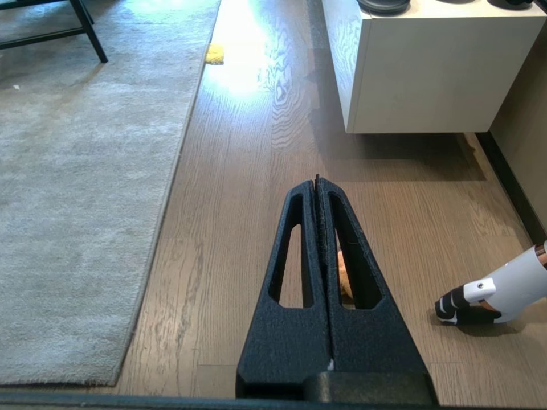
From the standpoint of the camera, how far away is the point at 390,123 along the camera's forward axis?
0.936 m

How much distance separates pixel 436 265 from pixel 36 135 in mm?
1204

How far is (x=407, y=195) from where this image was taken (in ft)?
3.160

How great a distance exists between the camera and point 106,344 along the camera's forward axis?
712 millimetres

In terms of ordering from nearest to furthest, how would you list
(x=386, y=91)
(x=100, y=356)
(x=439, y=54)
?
(x=100, y=356) → (x=439, y=54) → (x=386, y=91)

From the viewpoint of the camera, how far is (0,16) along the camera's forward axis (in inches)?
66.15

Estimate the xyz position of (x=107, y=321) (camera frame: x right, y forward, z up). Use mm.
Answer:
(-338, 747, -237)

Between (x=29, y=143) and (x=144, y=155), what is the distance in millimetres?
365

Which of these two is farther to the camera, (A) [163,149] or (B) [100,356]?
(A) [163,149]

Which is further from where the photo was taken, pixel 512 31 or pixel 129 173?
pixel 129 173

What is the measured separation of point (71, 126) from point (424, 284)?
1.124m

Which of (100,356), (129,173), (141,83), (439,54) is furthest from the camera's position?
(141,83)

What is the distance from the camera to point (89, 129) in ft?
3.779

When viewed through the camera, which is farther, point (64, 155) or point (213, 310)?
point (64, 155)

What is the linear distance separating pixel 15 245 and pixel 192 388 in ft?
1.842

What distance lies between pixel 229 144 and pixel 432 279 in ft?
2.190

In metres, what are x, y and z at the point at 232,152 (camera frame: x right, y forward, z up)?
(-0.122, 1.079, 0.154)

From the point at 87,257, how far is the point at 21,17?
1.460 metres

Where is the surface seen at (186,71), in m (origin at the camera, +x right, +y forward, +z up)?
(-0.325, 1.364, 0.498)

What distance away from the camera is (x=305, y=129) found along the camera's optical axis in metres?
1.146

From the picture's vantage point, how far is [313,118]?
1.180 metres

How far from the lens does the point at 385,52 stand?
0.790 m

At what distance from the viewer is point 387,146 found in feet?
3.586
